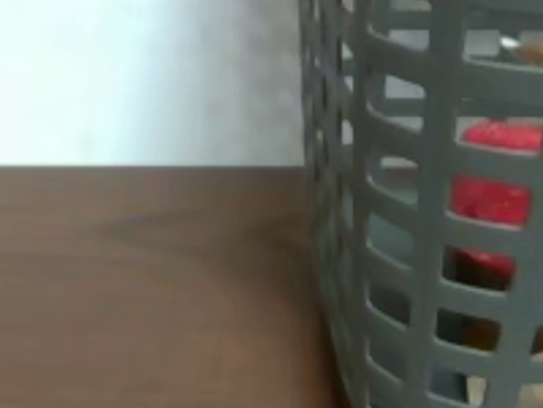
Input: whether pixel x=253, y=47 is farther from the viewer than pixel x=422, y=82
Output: Yes.
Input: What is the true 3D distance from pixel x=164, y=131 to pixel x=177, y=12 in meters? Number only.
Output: 0.082
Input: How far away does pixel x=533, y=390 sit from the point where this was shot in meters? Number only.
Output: 0.287
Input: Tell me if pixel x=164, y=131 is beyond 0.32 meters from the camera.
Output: Yes.
